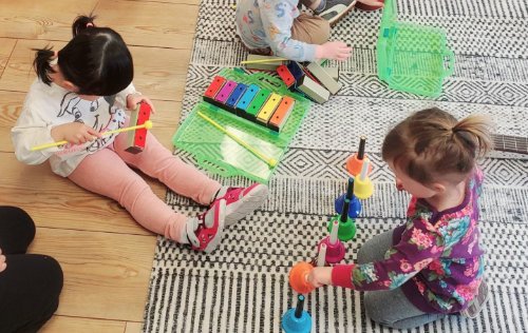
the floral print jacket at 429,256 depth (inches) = 69.7
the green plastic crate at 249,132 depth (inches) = 94.0
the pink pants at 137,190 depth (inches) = 85.5
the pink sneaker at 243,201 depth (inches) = 83.1
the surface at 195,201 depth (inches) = 87.7
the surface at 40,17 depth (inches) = 105.3
